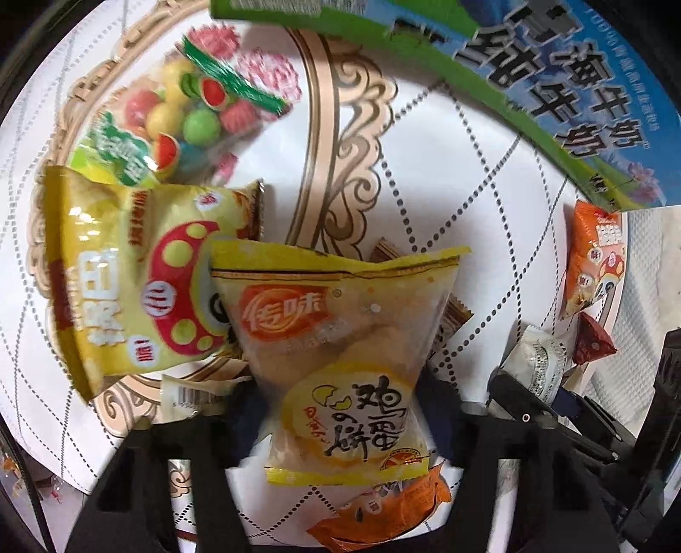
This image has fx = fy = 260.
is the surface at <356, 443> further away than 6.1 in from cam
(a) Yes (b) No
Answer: b
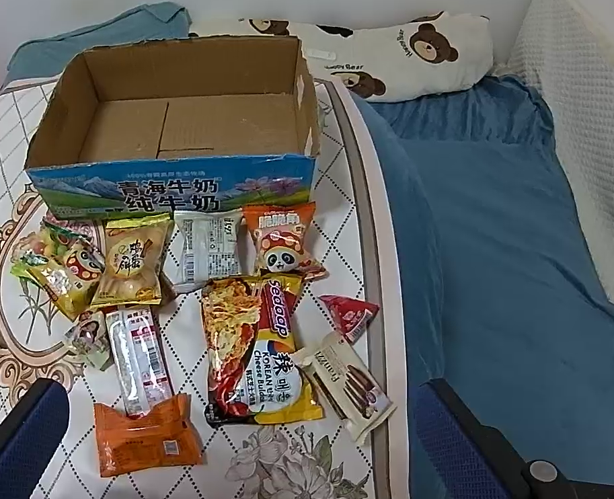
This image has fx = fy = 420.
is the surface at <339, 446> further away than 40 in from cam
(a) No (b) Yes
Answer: a
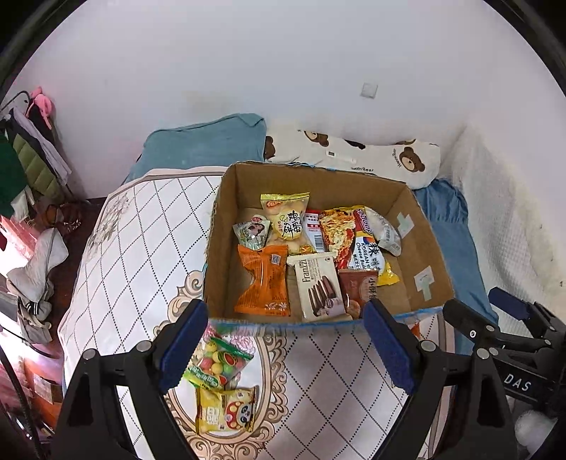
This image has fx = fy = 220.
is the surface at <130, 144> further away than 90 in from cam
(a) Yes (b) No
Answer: b
